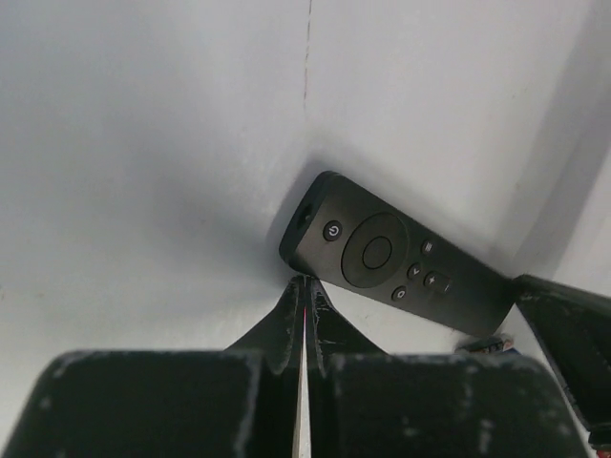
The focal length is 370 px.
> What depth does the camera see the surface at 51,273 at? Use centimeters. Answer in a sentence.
Looking through the camera, the surface at 51,273 is about 10.7 centimetres away.
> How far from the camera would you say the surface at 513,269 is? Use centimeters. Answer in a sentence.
From the lens, the surface at 513,269 is about 22.2 centimetres away.
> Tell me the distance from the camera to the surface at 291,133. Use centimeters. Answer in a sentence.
The distance from the camera to the surface at 291,133 is 12.5 centimetres.
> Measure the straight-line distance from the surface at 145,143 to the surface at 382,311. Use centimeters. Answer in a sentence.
The direct distance between the surface at 145,143 and the surface at 382,311 works out to 12.8 centimetres.
